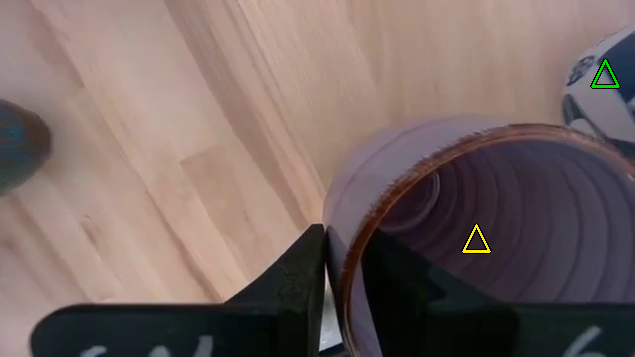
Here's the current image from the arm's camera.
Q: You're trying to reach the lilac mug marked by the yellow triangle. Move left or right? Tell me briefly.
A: Right!
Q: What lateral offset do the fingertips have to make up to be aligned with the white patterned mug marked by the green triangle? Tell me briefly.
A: Looks like 114 mm to the right.
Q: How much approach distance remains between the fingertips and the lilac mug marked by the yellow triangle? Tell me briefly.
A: About 30 mm.
